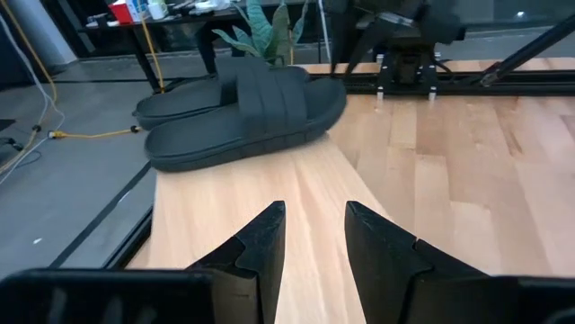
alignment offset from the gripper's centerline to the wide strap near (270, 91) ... 33 millimetres to the left, then 23 millimetres up
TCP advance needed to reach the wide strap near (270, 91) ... 236 millimetres
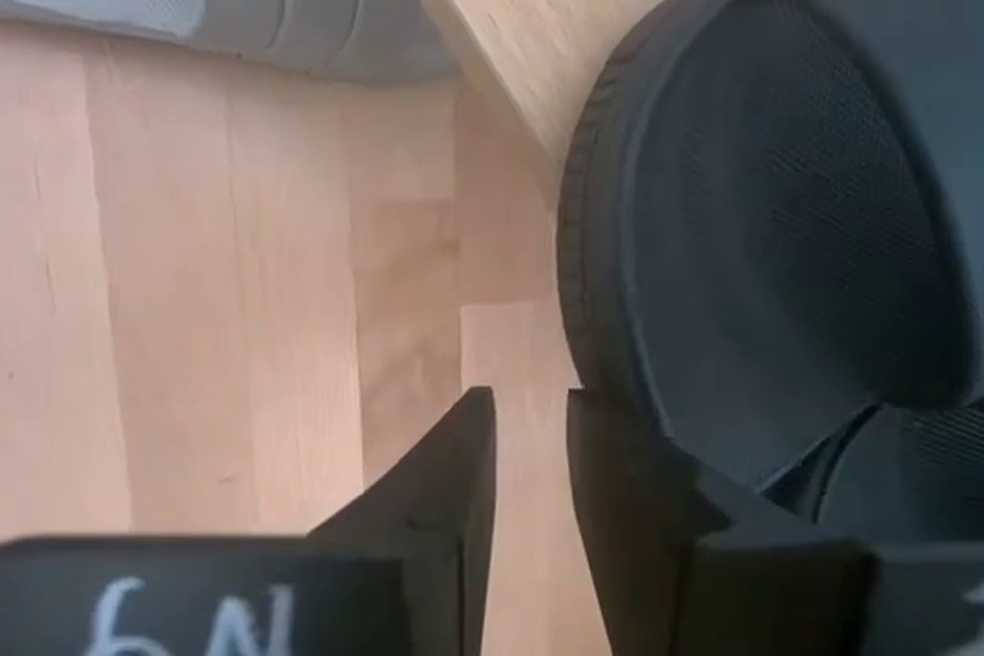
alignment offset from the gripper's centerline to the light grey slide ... 57 millimetres to the left, then 77 millimetres up
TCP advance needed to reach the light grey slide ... 134 millimetres
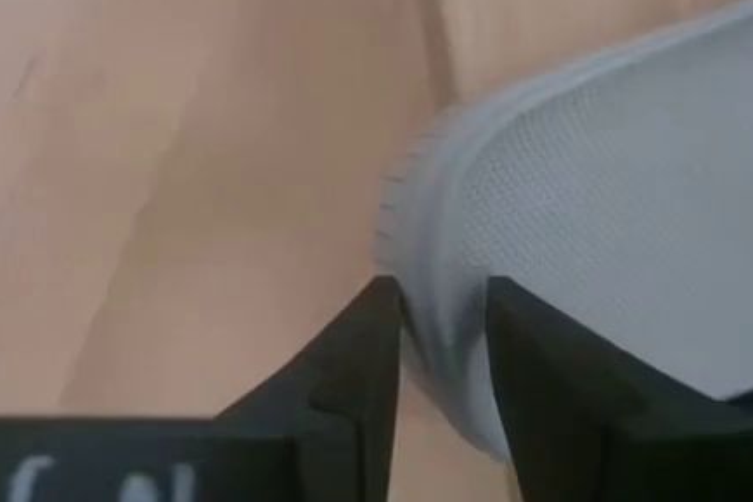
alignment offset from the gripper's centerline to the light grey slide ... 69 millimetres to the right, then 13 millimetres up
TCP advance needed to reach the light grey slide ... 44 millimetres
